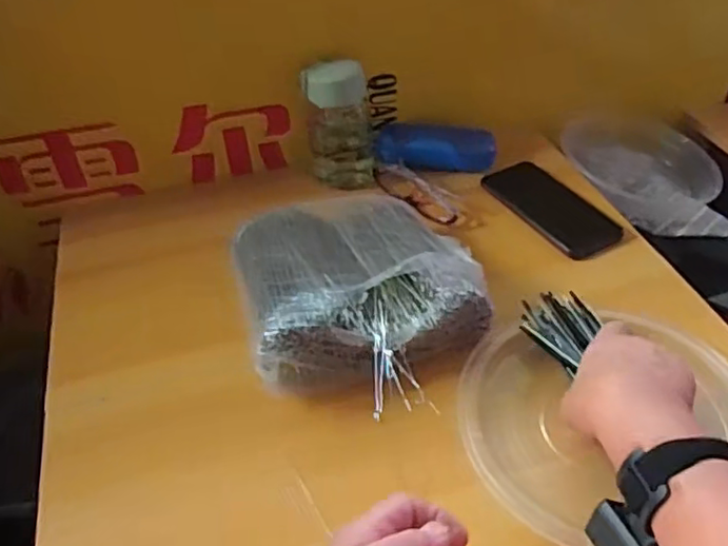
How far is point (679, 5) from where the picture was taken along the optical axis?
0.899 m

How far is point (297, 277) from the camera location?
559 millimetres

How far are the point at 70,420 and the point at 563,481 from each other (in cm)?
38.6

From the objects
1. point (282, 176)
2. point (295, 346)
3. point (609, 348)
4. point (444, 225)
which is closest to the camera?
point (609, 348)

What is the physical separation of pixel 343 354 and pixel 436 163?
0.315 meters

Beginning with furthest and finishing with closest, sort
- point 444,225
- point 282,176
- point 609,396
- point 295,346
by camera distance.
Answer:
1. point 282,176
2. point 444,225
3. point 295,346
4. point 609,396

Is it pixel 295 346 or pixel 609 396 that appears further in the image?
pixel 295 346

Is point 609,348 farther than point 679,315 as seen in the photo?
No

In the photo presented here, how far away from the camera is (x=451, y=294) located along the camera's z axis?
0.534 meters

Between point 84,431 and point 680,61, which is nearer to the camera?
point 84,431

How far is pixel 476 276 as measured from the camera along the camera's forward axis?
0.577m

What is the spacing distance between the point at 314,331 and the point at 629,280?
0.335 m

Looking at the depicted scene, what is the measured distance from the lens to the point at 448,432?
49.9 centimetres

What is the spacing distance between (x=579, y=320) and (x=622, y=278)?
0.149m

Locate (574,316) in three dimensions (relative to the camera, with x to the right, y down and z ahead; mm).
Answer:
(175, 36, 537)

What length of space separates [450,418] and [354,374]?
86mm

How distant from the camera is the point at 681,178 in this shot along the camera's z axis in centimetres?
83.8

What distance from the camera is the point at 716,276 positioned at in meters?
0.754

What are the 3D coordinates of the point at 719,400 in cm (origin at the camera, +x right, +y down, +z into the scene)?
(28.7, 10.3, 51.3)

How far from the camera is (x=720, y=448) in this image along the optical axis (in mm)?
359

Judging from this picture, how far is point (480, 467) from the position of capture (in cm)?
48.2

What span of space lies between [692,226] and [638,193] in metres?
0.078

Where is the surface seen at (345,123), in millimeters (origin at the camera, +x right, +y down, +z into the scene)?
(-21, -170, 753)
